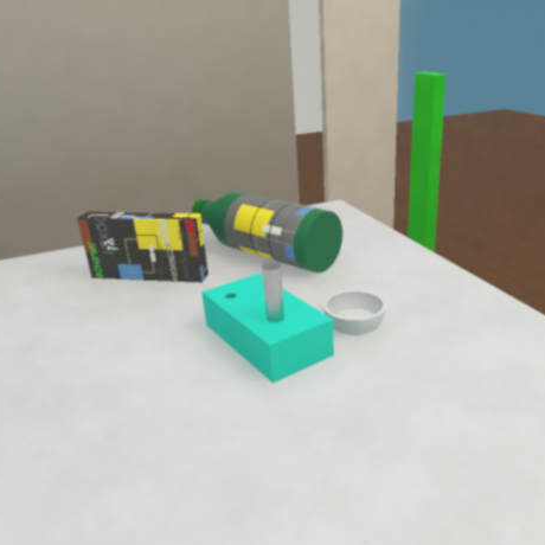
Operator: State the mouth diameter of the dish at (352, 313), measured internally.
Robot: 5.0 cm
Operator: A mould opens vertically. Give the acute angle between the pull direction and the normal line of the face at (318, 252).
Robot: 90 deg
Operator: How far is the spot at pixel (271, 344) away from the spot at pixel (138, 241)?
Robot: 24.1 cm
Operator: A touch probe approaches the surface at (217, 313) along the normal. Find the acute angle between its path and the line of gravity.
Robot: 89 deg
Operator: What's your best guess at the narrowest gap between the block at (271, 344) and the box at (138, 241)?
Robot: 8.3 cm
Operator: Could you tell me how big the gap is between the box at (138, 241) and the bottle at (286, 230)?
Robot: 4.4 cm
